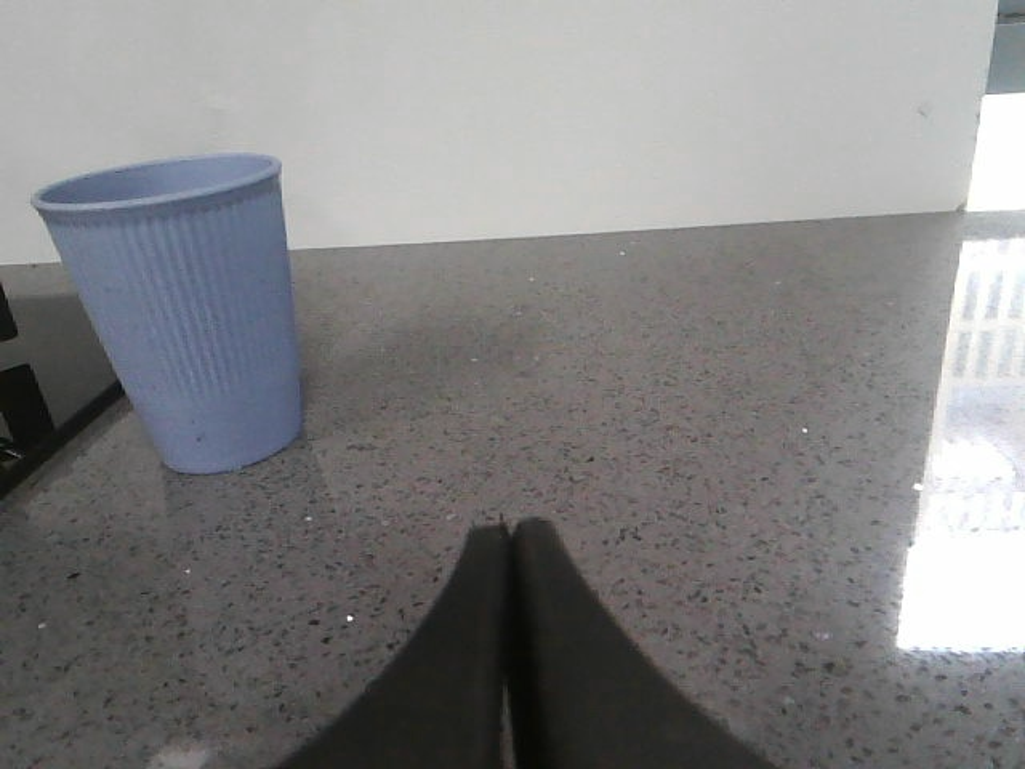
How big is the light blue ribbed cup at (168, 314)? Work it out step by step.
Physical size ≈ 12.3 cm
Edges: (154, 162), (184, 471)
Apparent size = √((184 - 154)² + (471 - 162)²) = 310 px
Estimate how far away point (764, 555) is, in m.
0.233
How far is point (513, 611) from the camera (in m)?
0.091
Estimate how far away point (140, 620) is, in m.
0.231
